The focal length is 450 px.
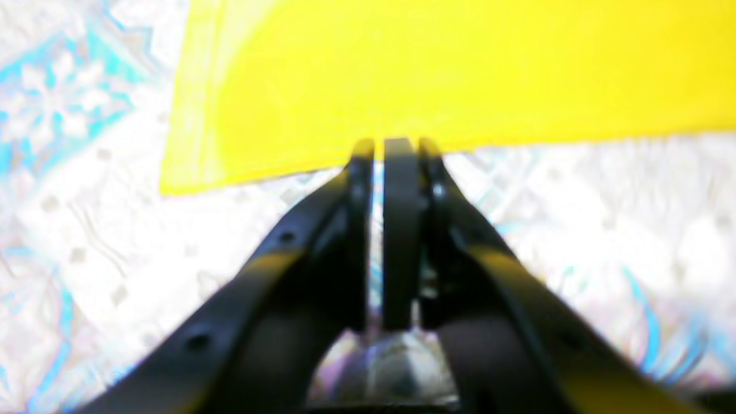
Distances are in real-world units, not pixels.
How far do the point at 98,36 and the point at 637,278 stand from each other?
0.313m

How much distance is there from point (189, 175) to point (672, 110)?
237mm

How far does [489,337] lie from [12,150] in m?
0.271

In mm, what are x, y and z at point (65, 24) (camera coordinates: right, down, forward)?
(-181, -110, 280)

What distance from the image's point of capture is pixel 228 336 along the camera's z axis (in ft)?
0.214

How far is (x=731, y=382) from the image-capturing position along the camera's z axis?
16.6 cm

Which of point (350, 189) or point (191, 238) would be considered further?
point (191, 238)

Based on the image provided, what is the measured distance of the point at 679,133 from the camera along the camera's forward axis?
20.6cm

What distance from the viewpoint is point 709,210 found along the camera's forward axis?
7.53 inches

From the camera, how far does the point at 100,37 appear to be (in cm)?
27.1

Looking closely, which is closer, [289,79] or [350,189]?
[350,189]

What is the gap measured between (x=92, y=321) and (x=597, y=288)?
215 mm

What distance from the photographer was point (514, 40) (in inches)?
9.33

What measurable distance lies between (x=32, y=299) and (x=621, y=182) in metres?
0.270

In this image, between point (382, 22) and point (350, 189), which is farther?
point (382, 22)

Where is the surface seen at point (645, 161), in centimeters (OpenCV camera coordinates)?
(13.0, -2.1, 20.3)

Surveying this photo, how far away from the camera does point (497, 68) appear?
231mm

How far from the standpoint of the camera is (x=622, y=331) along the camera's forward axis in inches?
6.99

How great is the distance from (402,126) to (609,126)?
100 millimetres

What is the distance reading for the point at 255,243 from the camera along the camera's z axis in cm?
20.6

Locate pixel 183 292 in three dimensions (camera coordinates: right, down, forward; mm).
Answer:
(-79, 37, 202)
